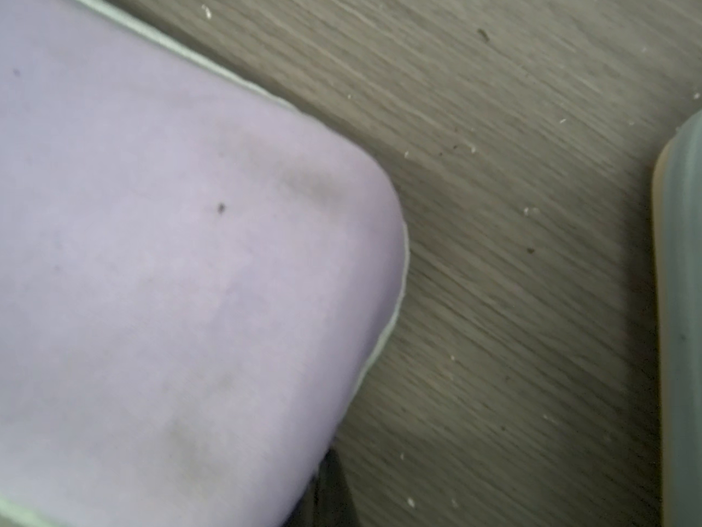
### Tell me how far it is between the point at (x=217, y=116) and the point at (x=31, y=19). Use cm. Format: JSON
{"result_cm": 5.0}

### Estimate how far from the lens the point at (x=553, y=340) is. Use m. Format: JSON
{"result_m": 0.107}

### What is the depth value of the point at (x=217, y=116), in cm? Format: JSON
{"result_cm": 8.6}

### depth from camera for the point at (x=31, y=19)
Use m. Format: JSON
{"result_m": 0.083}

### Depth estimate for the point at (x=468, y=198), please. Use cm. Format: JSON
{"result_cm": 11.1}

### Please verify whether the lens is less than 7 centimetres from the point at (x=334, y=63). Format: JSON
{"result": false}

